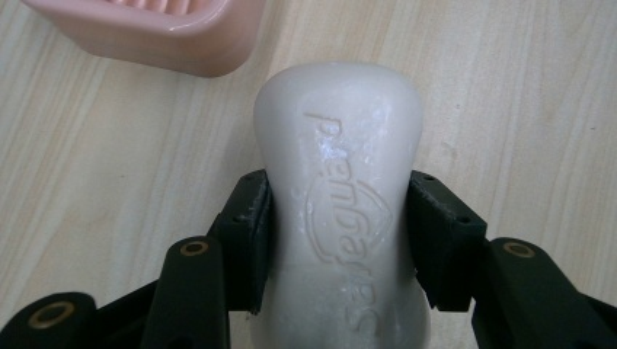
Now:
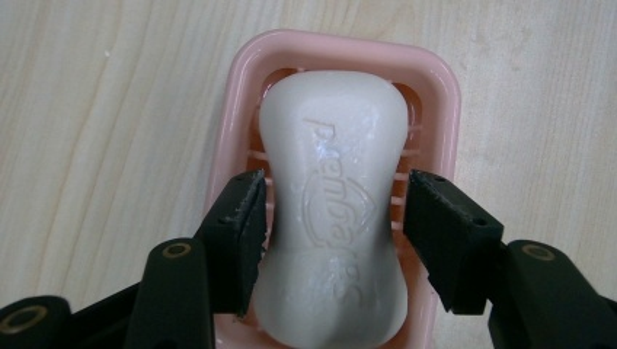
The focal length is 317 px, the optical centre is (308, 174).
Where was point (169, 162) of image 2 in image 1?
out of view
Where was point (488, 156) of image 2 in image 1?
out of view
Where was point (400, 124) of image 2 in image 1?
moved
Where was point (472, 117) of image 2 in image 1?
out of view
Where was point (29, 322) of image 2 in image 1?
on the gripper
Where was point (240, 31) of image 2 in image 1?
out of view
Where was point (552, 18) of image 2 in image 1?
out of view
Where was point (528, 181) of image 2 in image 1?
out of view
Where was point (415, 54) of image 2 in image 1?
out of view
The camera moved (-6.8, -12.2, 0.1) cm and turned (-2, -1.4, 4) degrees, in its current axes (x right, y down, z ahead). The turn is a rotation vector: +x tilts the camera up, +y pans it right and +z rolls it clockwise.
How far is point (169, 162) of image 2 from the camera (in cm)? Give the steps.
Same point in image 1: out of view, so can't triangulate
Depth ≈ 14.4 cm
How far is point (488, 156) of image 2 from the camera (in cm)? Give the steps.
Same point in image 1: out of view, so can't triangulate
Depth ≈ 14.1 cm
